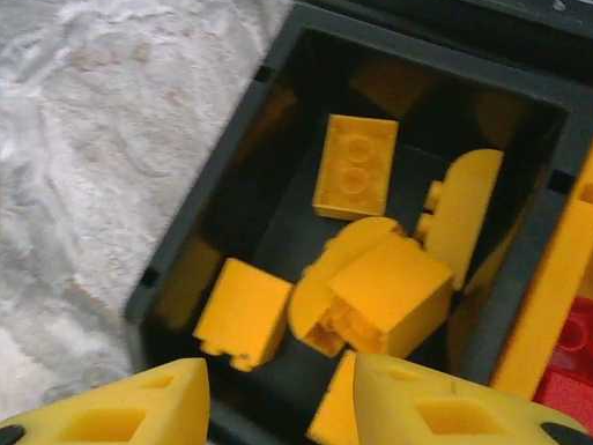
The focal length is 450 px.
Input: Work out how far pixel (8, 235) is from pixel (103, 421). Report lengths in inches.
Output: Around 9.9 in
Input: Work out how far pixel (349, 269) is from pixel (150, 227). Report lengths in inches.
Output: Around 5.1 in
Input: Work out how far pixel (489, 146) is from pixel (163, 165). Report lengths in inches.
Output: Around 6.9 in
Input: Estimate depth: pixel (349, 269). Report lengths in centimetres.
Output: Around 18.2 cm
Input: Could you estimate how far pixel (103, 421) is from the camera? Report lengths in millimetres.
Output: Around 71 mm
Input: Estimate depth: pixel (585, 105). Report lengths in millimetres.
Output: Around 152 mm
